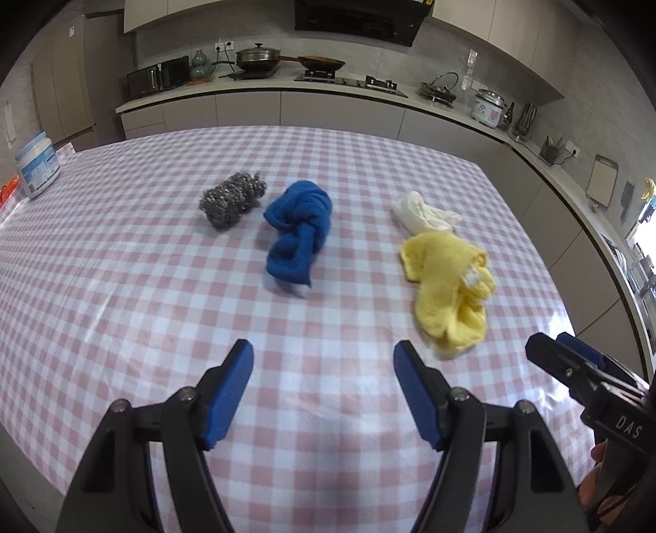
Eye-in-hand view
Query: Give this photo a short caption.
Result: Gripper facing a kitchen table
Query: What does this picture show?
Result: A kitchen with a checked table holding a few bunched-up cloths and a scourer, with black and blue gripper jaws in front.
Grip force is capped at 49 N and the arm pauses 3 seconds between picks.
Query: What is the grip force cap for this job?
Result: 49 N
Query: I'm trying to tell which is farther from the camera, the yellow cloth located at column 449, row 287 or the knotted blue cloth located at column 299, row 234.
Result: Probably the knotted blue cloth.
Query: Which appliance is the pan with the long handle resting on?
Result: The pan is on the stove.
